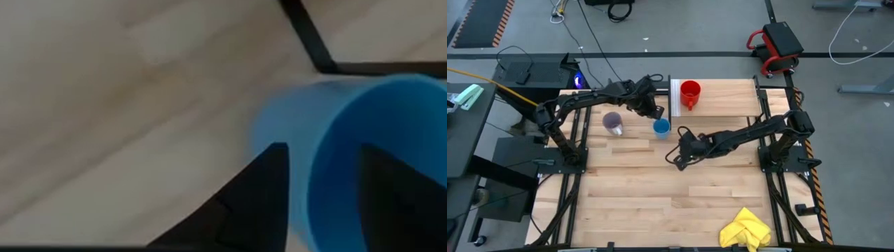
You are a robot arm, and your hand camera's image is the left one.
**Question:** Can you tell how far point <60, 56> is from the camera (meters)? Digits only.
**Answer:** 0.204

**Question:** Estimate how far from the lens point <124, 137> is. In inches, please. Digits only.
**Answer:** 8.5

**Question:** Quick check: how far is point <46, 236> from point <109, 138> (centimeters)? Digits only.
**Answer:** 5.1

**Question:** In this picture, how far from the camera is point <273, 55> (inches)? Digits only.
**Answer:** 8.9

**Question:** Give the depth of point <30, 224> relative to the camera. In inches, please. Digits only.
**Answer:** 8.3

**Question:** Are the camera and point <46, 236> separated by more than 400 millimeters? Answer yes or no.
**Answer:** no

